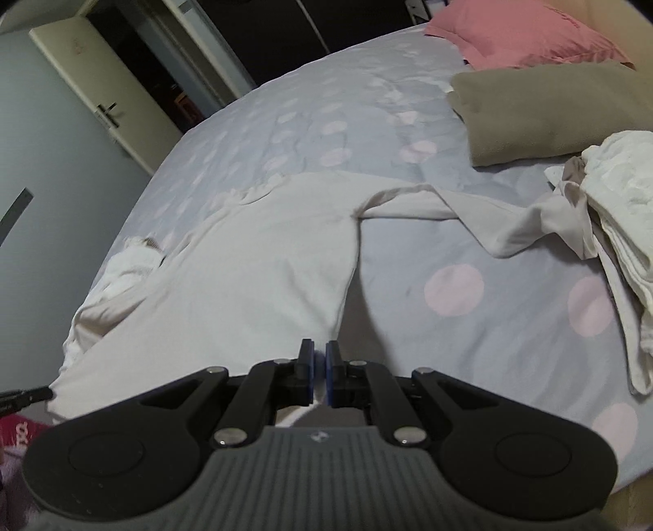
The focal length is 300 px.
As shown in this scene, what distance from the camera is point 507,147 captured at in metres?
0.360

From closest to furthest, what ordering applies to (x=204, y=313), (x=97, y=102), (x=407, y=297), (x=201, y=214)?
1. (x=407, y=297)
2. (x=204, y=313)
3. (x=201, y=214)
4. (x=97, y=102)

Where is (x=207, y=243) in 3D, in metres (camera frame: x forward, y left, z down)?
(0.605, 0.243, -0.062)

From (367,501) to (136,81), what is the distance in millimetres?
3573

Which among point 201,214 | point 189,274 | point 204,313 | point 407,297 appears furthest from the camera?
point 201,214

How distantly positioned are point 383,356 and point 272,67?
8.897ft

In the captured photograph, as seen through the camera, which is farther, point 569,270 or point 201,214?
point 201,214

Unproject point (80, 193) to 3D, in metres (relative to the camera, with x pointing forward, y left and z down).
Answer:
(1.617, 1.756, -0.578)

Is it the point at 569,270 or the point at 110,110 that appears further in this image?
the point at 110,110

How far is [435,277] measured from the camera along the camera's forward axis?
0.335 meters

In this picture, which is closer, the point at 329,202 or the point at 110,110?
the point at 329,202

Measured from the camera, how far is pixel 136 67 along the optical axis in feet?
9.184

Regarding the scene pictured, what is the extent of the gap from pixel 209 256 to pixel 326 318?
31.9 centimetres

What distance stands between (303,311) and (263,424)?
0.327m

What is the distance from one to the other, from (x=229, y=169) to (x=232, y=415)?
0.851 m

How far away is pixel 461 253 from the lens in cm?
33.5

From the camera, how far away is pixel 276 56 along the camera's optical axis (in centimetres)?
209.0

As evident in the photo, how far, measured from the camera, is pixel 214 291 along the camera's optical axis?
1.628 feet

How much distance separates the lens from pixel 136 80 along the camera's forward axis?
2.225m

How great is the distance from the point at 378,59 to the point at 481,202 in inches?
34.69

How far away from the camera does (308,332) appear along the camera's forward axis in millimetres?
363

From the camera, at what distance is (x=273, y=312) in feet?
1.339

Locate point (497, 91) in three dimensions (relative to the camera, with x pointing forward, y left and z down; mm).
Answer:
(391, -304, -316)
